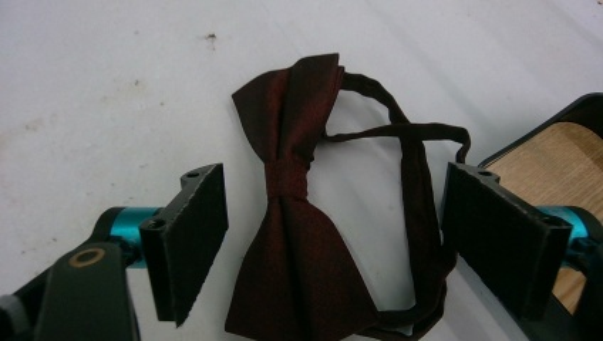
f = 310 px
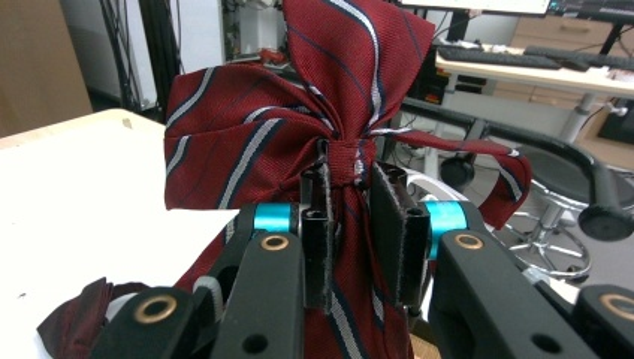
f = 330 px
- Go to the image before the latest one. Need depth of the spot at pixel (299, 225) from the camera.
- approx. 11.5 cm
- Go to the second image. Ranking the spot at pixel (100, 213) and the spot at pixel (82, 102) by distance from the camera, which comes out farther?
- the spot at pixel (82, 102)
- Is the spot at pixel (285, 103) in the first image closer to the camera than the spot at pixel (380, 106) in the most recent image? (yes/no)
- no
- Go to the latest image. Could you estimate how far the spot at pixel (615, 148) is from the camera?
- approx. 192.4 cm
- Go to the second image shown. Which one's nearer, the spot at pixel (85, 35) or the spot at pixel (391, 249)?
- the spot at pixel (391, 249)
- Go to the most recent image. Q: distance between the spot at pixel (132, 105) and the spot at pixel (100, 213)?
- approx. 99.6 cm
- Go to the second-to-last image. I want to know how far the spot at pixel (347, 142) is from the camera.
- approx. 15.5 cm
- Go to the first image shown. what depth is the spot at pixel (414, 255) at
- approx. 13.4 cm
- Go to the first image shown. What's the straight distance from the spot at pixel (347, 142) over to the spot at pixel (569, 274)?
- approx. 10.0 cm
